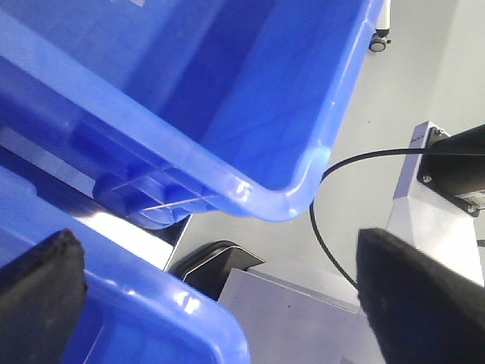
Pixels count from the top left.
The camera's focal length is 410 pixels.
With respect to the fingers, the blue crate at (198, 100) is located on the left.
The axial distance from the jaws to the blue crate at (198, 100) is 28.0 centimetres.
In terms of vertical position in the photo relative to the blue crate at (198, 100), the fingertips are further down.
